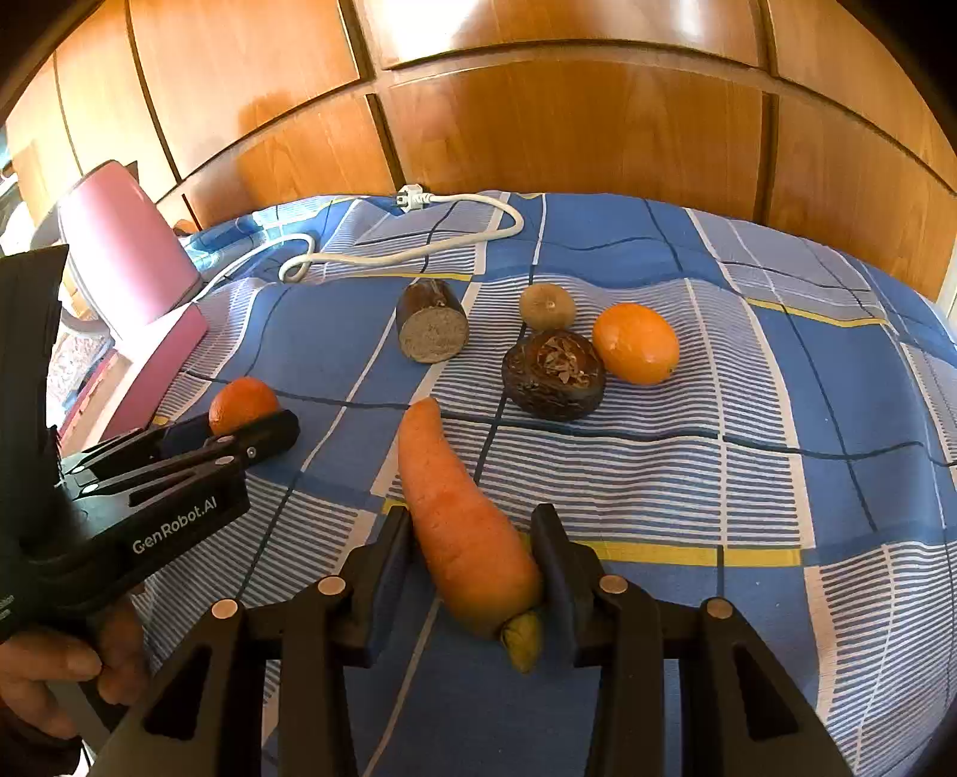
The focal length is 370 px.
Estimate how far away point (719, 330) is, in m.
0.15
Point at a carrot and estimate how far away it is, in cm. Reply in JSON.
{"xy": [464, 526], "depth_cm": 9.9}
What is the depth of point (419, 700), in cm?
8.4
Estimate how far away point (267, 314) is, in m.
0.23
